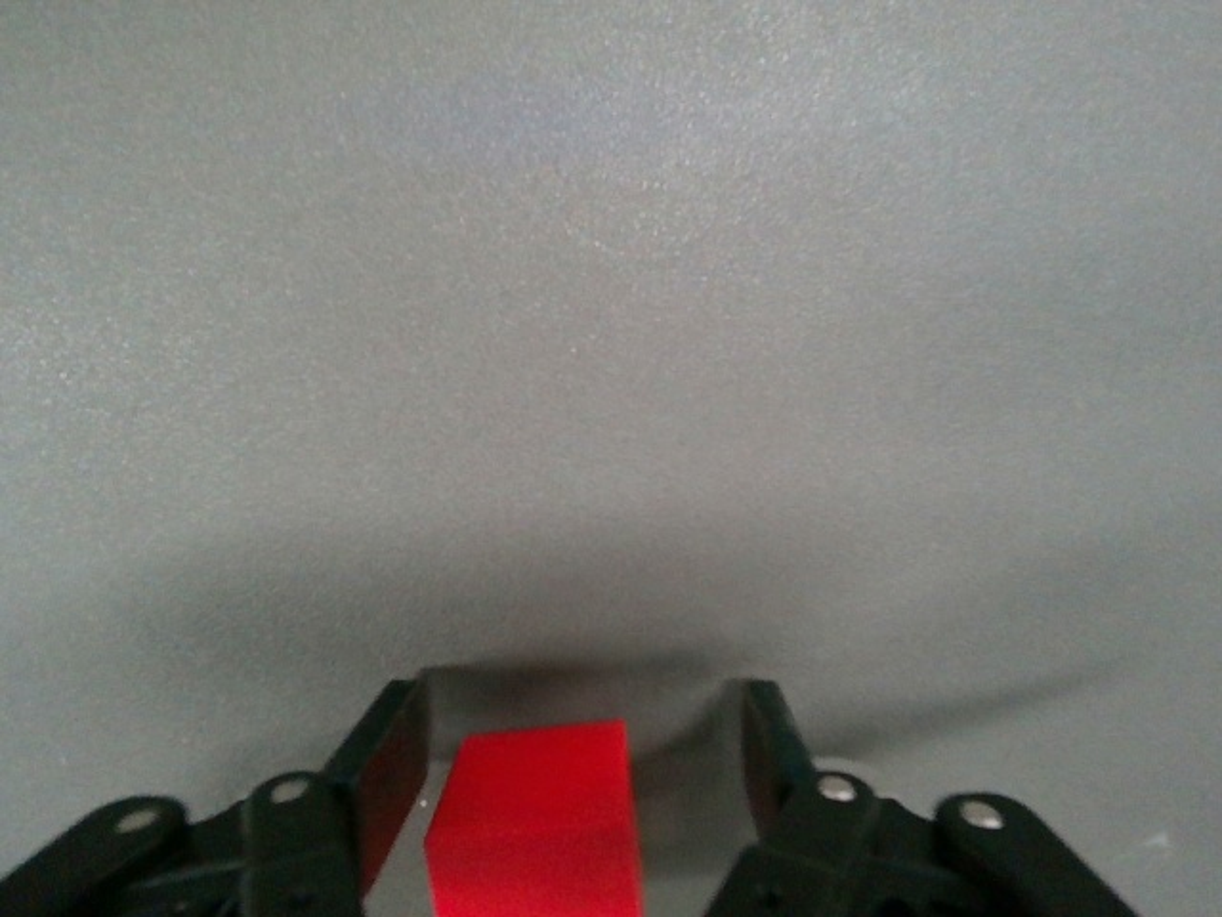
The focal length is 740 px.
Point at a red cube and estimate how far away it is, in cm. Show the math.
Location: (533, 822)
Edge pixels: (429, 825), (635, 818)
Apparent size = √((635 − 429)² + (825 − 818)²) = 206 px
Real size ≈ 3.4 cm
Distance = focal length × real size / apparent size = 740 × 3.4 / 206 = 12.2 cm
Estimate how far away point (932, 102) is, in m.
0.143
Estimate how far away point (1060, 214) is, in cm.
14.7
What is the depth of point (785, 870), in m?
0.087
